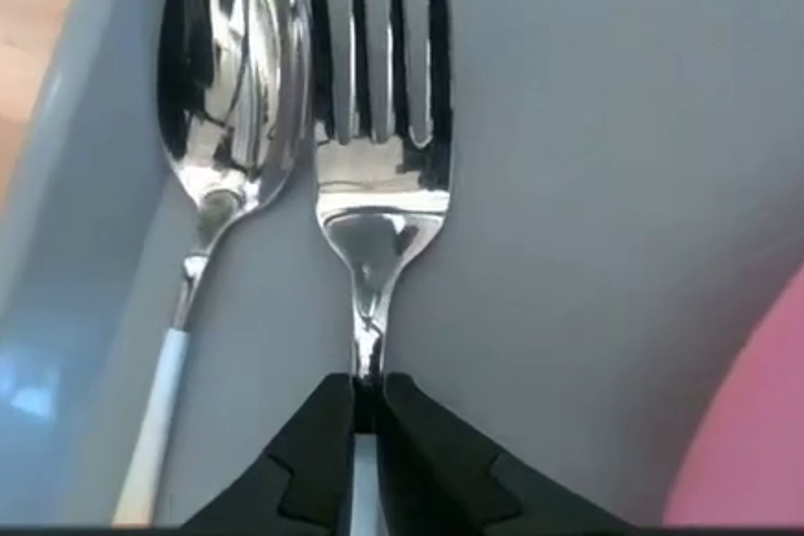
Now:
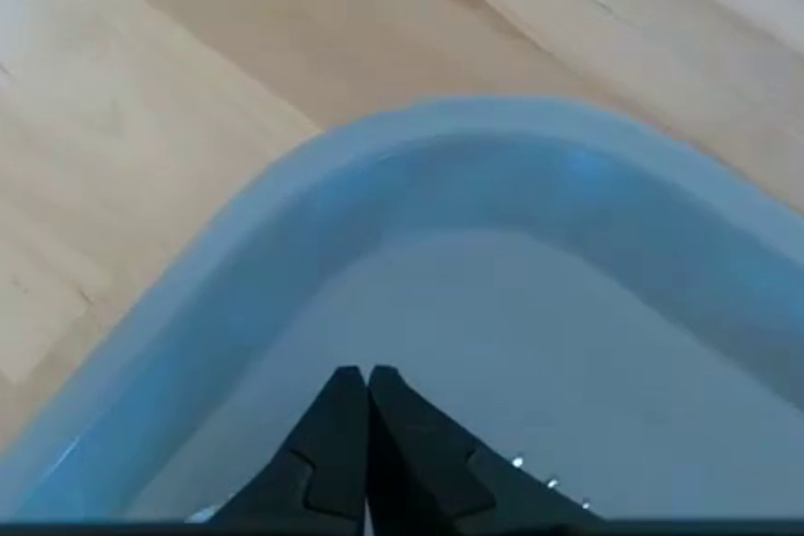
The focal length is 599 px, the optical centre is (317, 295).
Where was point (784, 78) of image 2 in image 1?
out of view
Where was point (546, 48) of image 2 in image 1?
out of view
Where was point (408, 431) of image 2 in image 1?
on the gripper
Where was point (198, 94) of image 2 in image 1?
out of view
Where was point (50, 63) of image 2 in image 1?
out of view
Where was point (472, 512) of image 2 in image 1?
on the gripper
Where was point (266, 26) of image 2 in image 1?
out of view
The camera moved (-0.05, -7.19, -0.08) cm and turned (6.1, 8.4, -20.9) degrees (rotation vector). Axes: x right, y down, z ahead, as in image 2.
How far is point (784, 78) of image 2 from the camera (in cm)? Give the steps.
Match in image 1: out of view, so can't triangulate
Depth by eye ~ 13.3 cm
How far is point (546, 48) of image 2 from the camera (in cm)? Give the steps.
Match in image 1: out of view, so can't triangulate
Depth by eye ~ 14.1 cm
